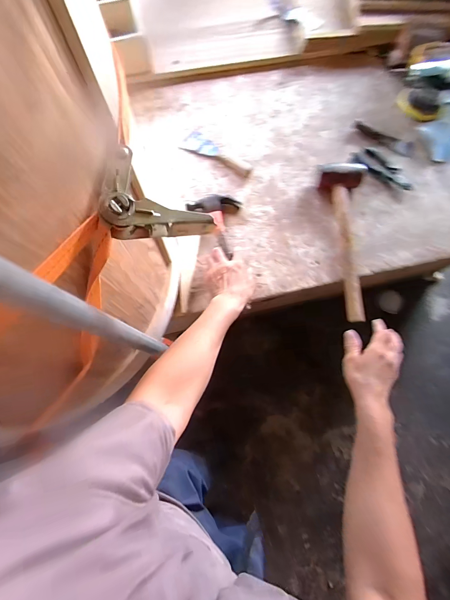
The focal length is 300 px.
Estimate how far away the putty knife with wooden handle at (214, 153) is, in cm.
74.3
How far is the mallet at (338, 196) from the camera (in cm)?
65.3
